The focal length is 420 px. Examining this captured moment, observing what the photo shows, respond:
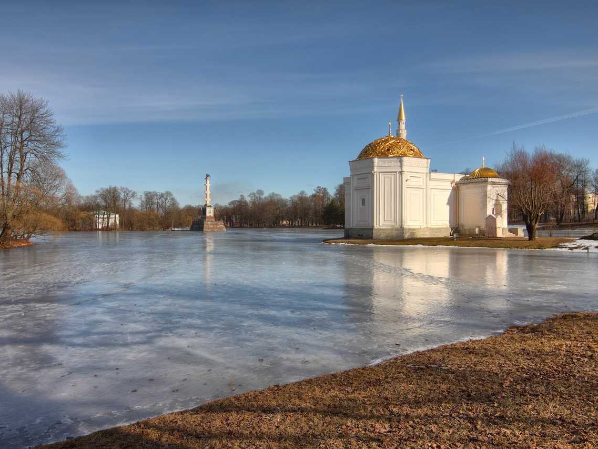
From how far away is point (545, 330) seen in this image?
693 centimetres

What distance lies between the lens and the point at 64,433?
3.79m

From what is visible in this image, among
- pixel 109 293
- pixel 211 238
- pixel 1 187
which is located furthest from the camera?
pixel 211 238

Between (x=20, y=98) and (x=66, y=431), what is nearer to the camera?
(x=66, y=431)

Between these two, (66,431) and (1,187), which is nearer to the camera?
(66,431)

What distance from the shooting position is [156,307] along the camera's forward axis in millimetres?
9510

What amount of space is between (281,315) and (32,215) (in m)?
33.5

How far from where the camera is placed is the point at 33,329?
7.55 metres

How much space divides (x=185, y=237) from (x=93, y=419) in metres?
54.7

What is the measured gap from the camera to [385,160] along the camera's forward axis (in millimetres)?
40389

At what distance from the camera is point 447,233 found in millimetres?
42680

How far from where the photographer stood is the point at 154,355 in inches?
239

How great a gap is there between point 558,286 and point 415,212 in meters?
28.8

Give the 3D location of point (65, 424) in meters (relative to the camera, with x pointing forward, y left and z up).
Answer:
(3.96, 2.19, -1.88)

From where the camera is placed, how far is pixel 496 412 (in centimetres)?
377

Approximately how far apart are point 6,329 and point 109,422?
495cm

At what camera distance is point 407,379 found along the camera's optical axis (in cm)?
469

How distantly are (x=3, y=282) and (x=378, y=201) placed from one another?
32.1 meters

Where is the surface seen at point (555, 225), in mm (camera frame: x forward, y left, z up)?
(73571, -44567, -194)

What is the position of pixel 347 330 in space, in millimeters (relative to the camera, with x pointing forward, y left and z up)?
(7333, -841, -1835)

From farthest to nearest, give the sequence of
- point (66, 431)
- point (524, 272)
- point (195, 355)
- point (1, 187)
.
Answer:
point (1, 187) → point (524, 272) → point (195, 355) → point (66, 431)

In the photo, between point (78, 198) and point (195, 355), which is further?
point (78, 198)

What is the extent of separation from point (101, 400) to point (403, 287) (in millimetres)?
9170
